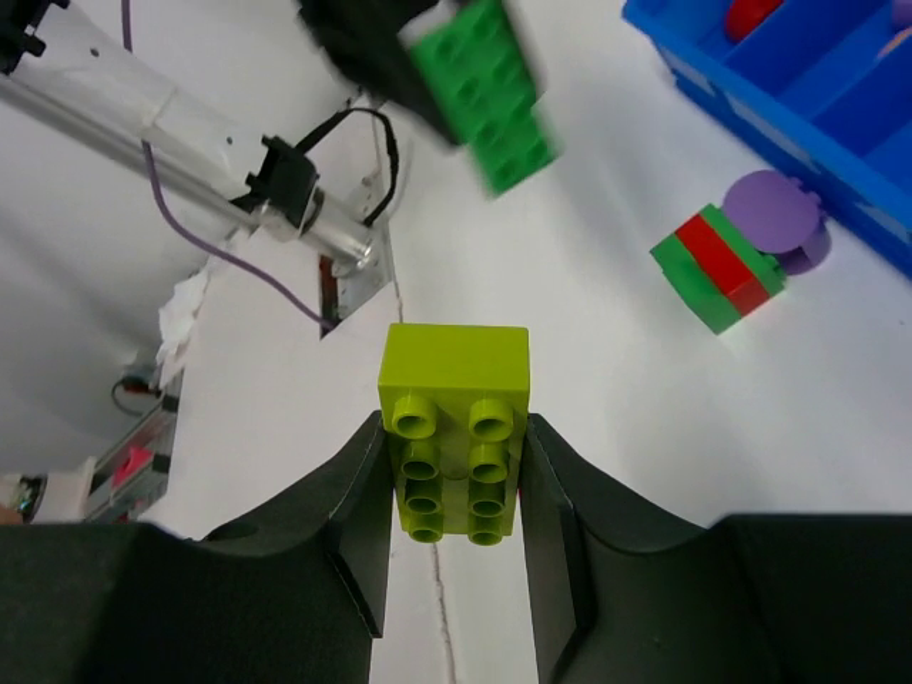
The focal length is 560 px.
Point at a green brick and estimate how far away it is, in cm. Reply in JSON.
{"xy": [453, 381], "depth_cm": 11.4}
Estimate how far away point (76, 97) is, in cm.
45.9
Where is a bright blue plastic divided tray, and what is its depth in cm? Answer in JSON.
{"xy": [802, 89], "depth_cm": 36.5}
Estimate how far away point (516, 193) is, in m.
0.532
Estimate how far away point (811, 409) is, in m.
0.299
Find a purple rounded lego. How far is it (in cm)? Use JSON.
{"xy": [780, 217], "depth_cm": 31.8}
